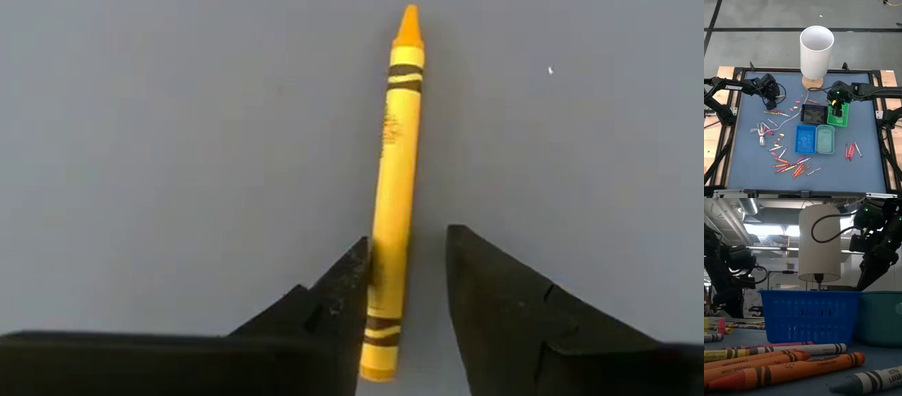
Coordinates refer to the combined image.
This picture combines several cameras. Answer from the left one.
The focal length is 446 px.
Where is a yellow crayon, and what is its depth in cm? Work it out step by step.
Position in the image: (391, 183)
Edges: (378, 382), (412, 4)
Size in the image = sqrt((412 - 378)**2 + (382 - 4)**2) = 380 px
Physical size ~ 9.4 cm
Depth = focal length * physical size / size in the image = 446 * 9.4 / 380 = 11.0 cm
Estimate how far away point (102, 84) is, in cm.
12.7
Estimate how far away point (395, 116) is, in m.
0.110
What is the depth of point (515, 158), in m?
0.112
